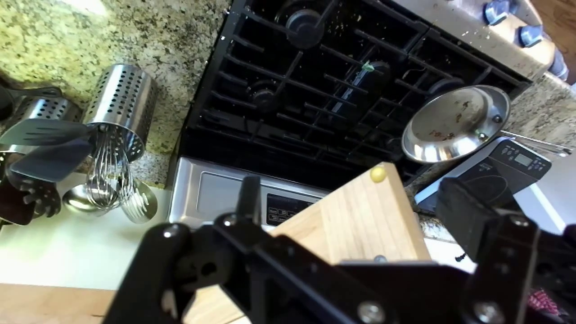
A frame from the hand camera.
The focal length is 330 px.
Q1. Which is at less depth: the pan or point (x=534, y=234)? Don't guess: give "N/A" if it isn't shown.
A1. point (x=534, y=234)

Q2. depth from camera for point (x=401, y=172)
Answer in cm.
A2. about 106.6 centimeters

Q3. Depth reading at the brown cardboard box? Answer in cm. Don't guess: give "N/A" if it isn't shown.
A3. N/A

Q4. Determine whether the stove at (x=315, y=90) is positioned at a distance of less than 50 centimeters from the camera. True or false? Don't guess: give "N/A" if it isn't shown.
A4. false

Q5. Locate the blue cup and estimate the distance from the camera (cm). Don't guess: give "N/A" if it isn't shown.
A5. N/A

